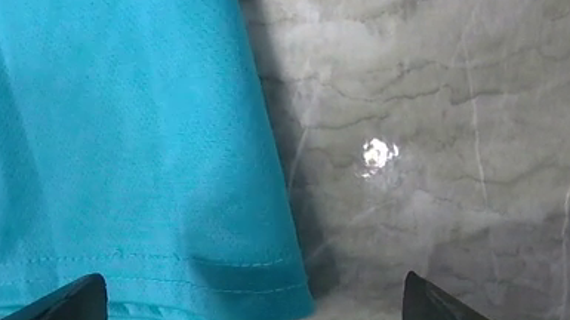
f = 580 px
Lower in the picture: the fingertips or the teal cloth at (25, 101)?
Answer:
the fingertips
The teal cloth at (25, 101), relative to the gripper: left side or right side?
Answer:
left
